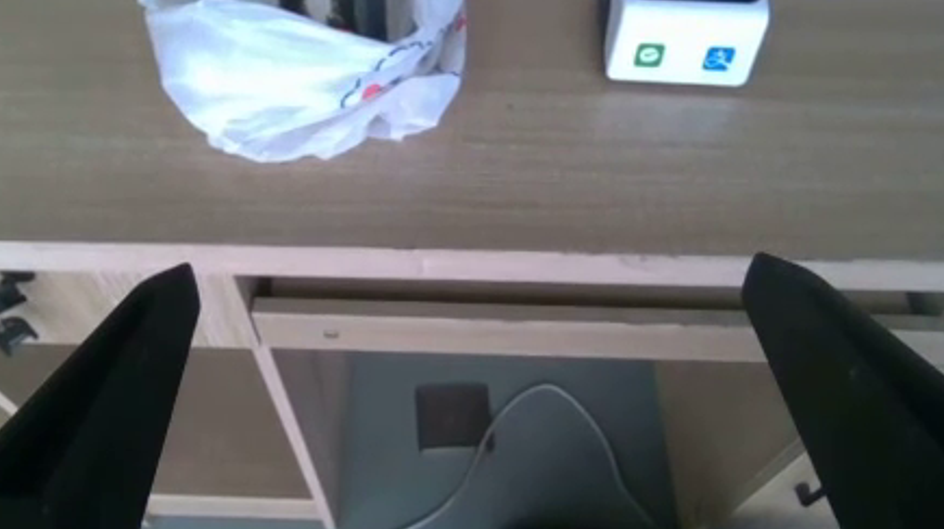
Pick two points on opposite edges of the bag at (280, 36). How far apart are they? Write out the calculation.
Actual size ≈ 19.6 cm
Edge pixels: (150, 36), (465, 36)
Size in pixels = 465 - 150 = 315 px
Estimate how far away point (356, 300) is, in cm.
51.6
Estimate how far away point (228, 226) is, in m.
0.419
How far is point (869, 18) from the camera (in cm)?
53.1
